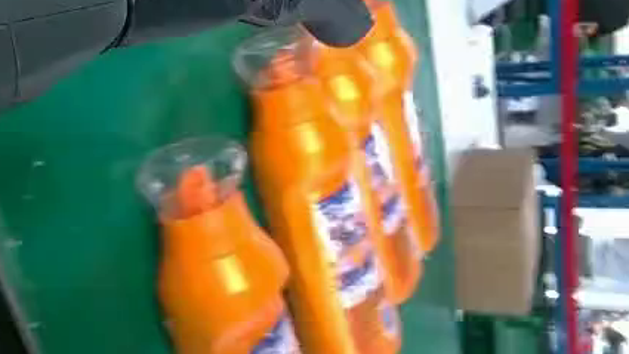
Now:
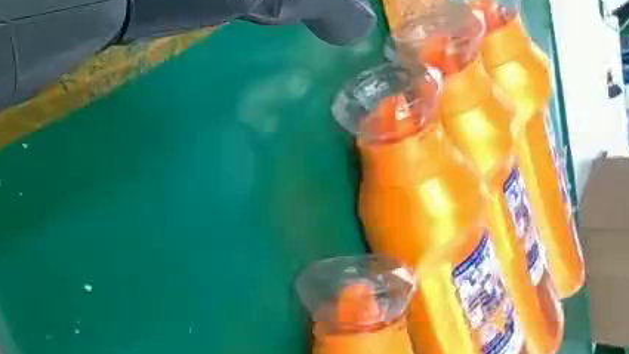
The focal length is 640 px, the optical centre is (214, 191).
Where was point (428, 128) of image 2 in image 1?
[305, 80]
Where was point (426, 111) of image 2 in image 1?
[304, 66]
